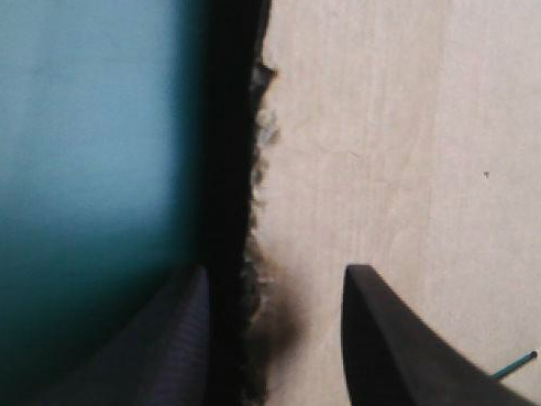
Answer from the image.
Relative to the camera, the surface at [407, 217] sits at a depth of 18.2 centimetres.
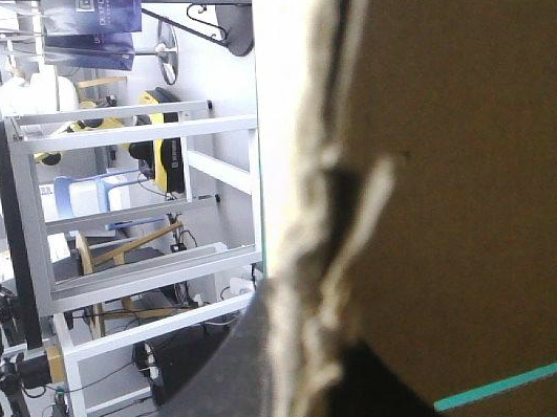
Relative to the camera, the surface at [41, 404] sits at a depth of 268.2 centimetres.
